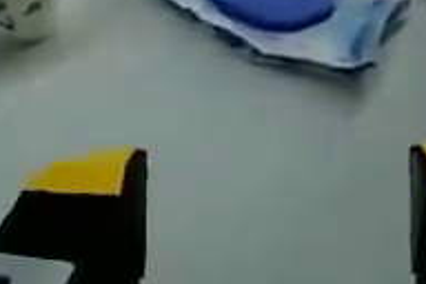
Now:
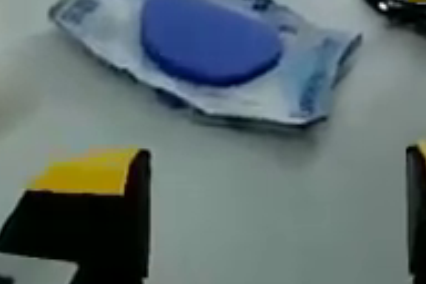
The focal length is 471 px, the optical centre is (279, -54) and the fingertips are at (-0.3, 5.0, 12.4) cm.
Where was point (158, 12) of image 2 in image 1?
out of view
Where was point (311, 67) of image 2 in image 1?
[362, 21]
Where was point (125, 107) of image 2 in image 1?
[184, 44]
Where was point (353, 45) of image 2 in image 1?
[403, 5]
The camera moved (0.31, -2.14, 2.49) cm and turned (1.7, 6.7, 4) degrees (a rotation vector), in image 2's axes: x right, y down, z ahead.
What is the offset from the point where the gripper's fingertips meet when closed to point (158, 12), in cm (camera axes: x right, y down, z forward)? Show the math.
Match in image 1: out of view, so can't triangulate
Estimated depth ~ 33.9 cm
Right of the camera ~ -9.0 cm
Down from the camera ~ 4.9 cm
From the fingertips = (right, down, depth) - fingertips = (-9.0, 4.9, 33.9) - (-0.3, 5.0, 12.4) = (-8.7, -0.1, 21.5) cm
Would closing now pinch that exact spot? no
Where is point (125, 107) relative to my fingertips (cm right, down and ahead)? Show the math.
Match in image 1: (184, 44)
Lens distortion: too large to triangulate
Estimated depth ~ 27.8 cm
Right of the camera ~ -9.9 cm
Down from the camera ~ 10.4 cm
From the fingertips = (right, down, depth) - fingertips = (-9.9, 10.4, 27.8) - (-0.3, 5.0, 12.4) = (-9.6, 5.4, 15.4) cm
Would closing now pinch that exact spot? no
